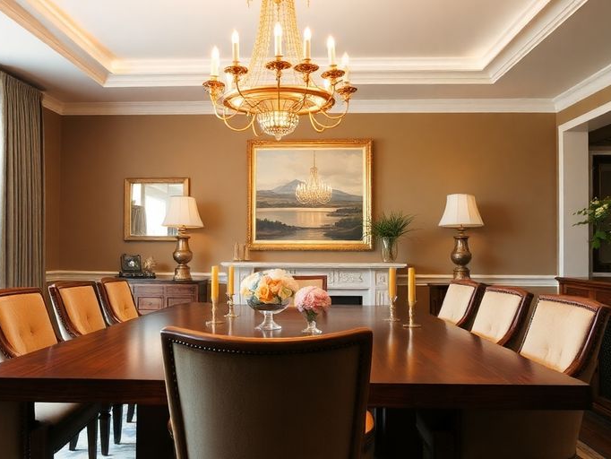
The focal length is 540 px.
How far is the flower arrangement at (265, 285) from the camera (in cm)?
227.9
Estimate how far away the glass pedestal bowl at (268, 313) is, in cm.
232.8
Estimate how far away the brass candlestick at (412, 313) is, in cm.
251.2
